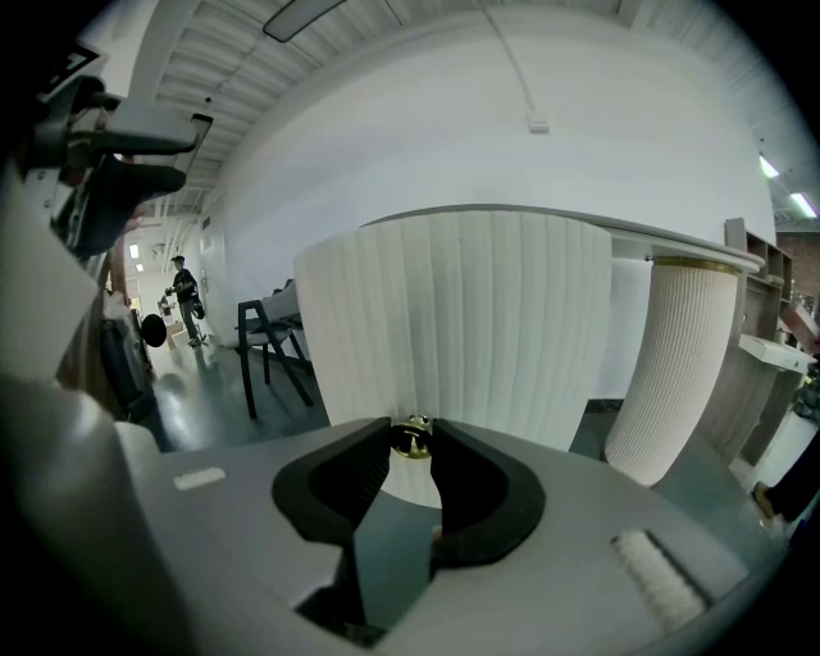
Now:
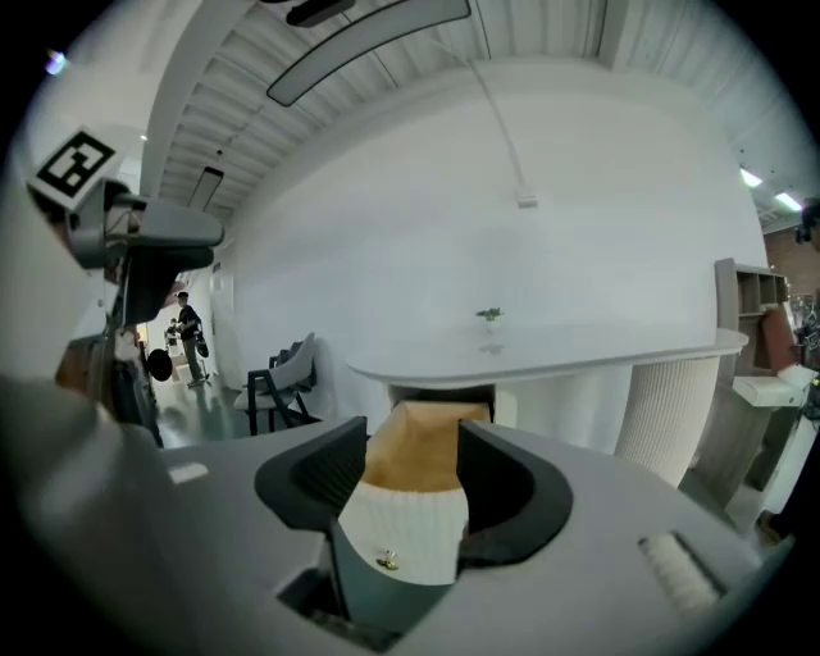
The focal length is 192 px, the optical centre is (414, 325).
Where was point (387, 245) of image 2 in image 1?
[389, 168]
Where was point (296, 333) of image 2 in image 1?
[288, 272]
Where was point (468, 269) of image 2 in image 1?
[476, 190]
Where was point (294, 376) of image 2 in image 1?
[286, 307]
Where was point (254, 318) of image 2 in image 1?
[245, 266]
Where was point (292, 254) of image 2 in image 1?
[285, 191]
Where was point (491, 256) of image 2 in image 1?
[500, 178]
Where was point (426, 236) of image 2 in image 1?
[431, 157]
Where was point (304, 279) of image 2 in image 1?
[298, 215]
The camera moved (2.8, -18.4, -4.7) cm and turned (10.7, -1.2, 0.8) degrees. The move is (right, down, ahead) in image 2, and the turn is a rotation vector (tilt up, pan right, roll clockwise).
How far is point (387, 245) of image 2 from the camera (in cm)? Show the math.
Same point in image 1: (389, 168)
Lens distortion: too large to triangulate
Depth by eye ≈ 97.0 cm
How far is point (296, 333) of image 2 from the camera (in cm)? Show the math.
Same point in image 1: (288, 272)
Lens distortion: too large to triangulate
Depth by eye ≈ 131.9 cm
